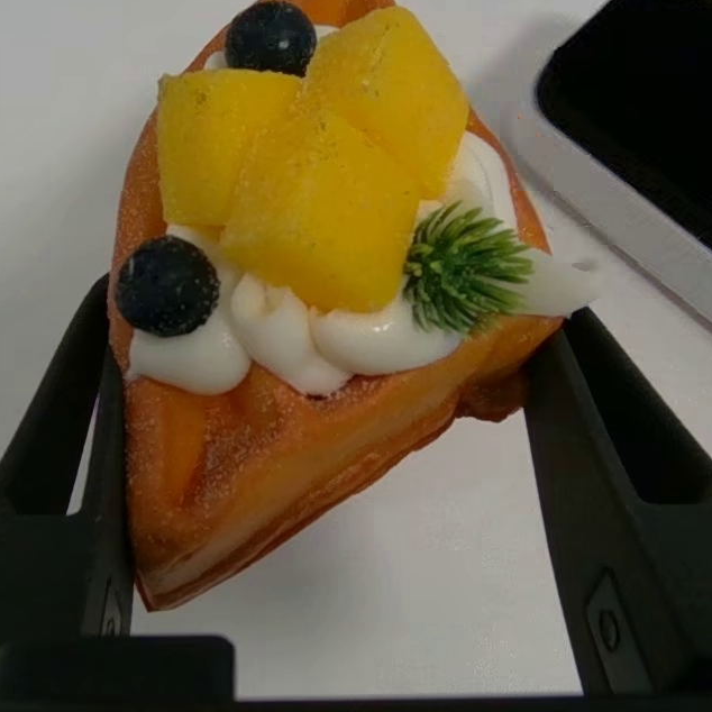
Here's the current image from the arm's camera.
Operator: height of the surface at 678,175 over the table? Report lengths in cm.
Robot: 2.8 centimeters
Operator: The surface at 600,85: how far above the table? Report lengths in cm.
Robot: 3.0 centimeters
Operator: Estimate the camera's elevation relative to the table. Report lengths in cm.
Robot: 18.7 centimeters
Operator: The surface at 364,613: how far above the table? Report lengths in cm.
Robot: 0.0 centimeters
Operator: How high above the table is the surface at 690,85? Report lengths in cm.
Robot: 3.0 centimeters
